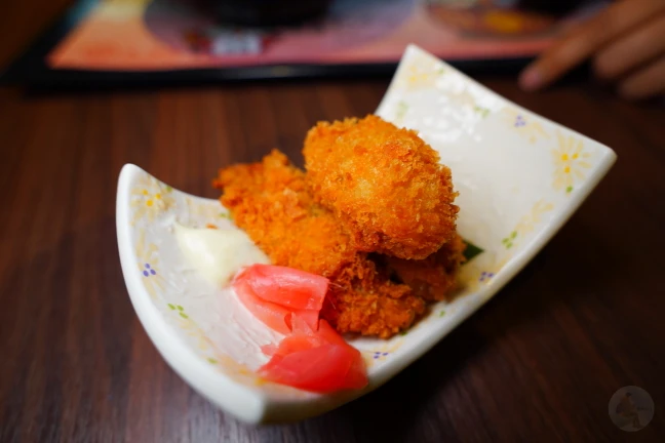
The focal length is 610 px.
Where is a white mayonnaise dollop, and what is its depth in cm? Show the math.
Location: (218, 251)
Edge pixels: (178, 242), (269, 264)
Size in the image = sqrt((269 - 178)^2 + (264 - 242)^2) = 94 px
True size: about 2.9 cm
Depth = focal length * true size / size in the image = 610 * 2.9 / 94 = 18.8 cm
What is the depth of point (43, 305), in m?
0.22
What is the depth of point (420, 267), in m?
0.19
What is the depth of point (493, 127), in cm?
22.6
